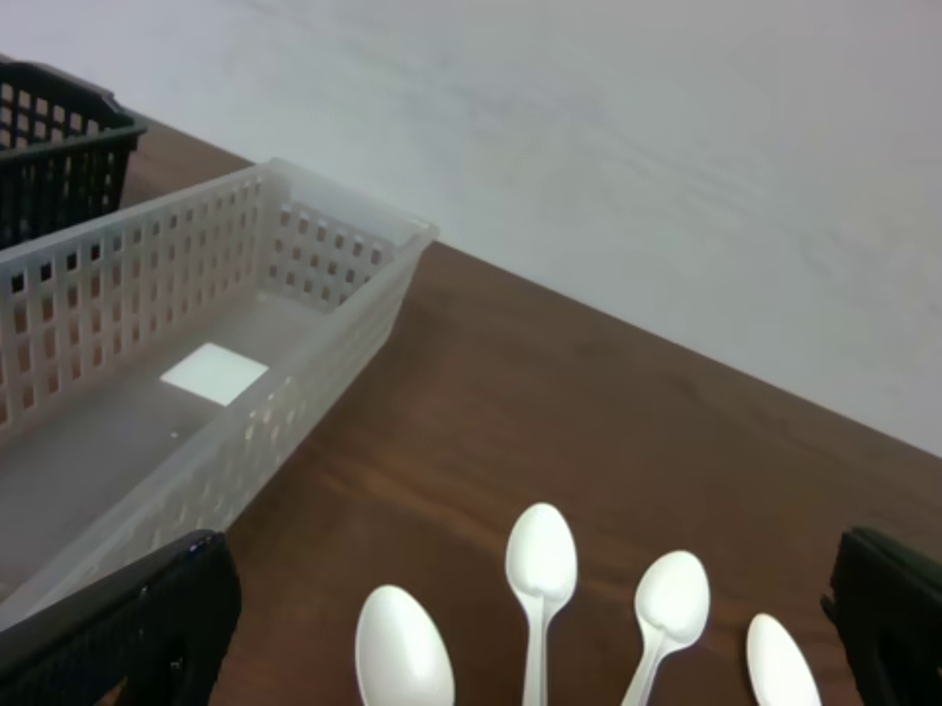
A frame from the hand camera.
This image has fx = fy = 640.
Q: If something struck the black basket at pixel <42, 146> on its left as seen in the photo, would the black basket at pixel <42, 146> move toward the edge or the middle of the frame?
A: the middle
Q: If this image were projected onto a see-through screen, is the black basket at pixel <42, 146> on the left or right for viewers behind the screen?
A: right
